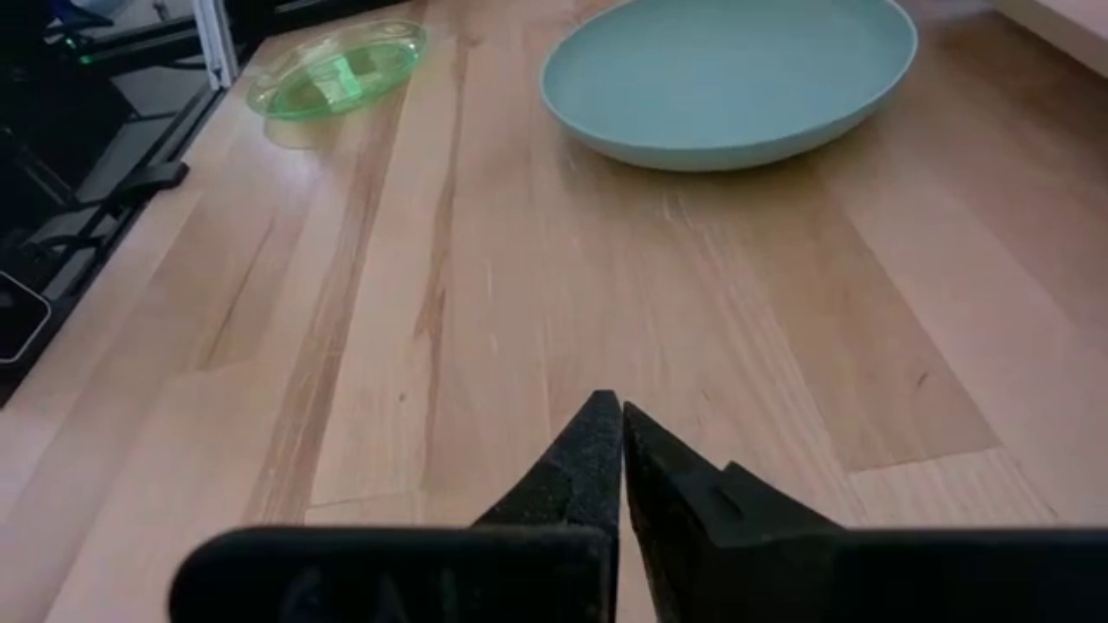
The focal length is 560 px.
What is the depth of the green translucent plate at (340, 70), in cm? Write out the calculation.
Physical size ≈ 15.8 cm
Edges: (250, 106), (425, 39)
Apparent size = √((425 - 250)² + (106 - 39)²) = 187 px
Distance = focal length × physical size / apparent size = 560 × 15.8 / 187 = 47.3 cm
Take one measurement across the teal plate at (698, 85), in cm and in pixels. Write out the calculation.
Physical size ≈ 18.1 cm
Edges: (541, 85), (894, 85)
Apparent size = 894 - 541 = 353 px
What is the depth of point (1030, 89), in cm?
27.9
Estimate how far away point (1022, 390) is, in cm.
18.0
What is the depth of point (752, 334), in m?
0.22
